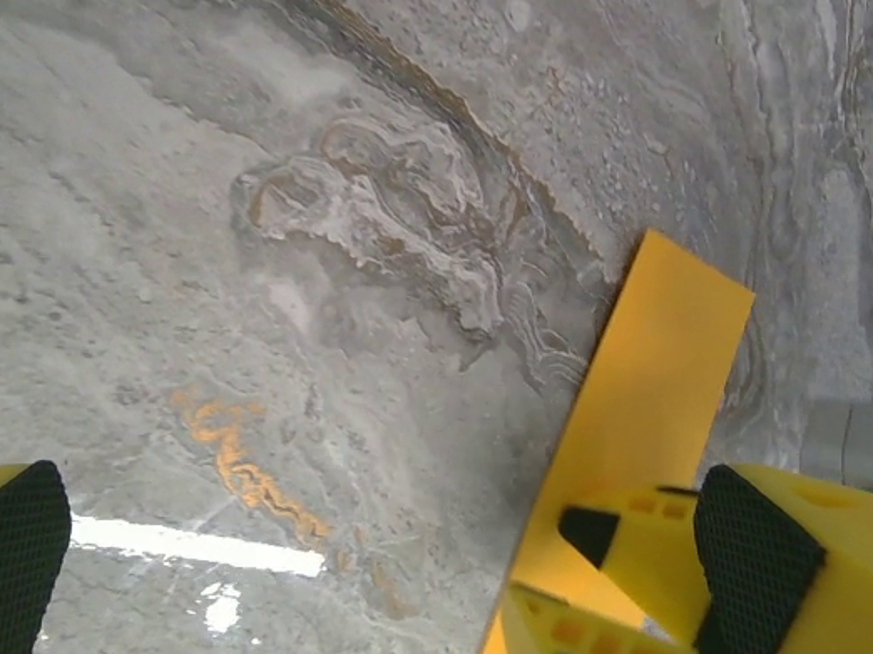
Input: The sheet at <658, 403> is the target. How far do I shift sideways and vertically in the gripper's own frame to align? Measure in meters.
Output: Right by 0.118 meters; down by 0.104 meters
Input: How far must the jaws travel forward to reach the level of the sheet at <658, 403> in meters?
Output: ~0.154 meters
